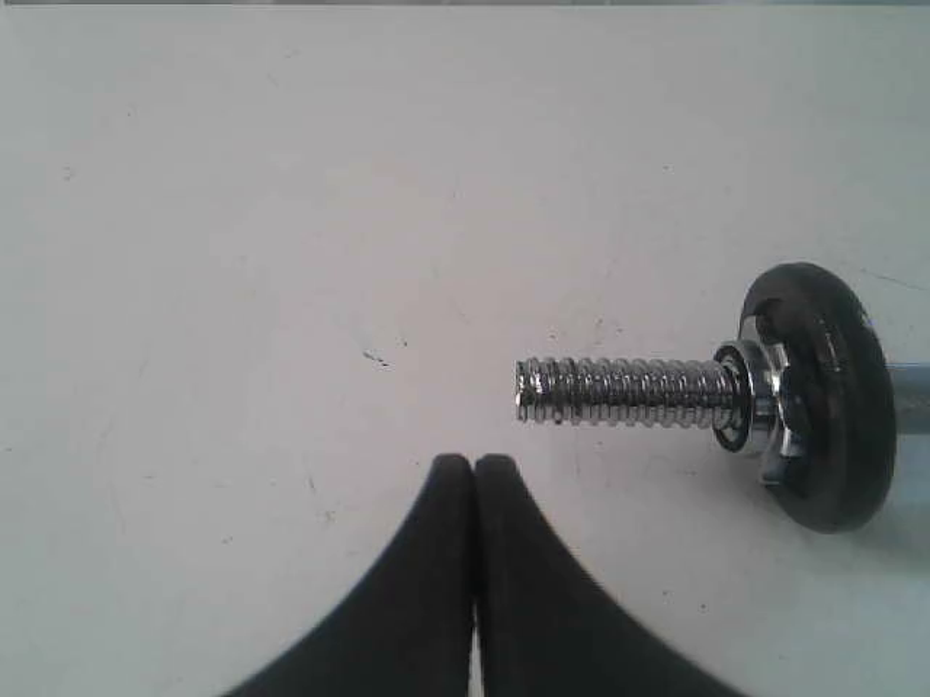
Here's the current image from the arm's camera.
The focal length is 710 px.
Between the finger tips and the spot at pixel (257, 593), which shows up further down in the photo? the spot at pixel (257, 593)
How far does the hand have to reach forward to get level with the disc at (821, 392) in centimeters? about 10.1 cm
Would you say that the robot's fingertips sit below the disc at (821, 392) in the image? yes
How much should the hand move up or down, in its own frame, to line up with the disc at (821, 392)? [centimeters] 2.9 cm down
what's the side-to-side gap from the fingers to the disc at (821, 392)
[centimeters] 11.0 cm to the right
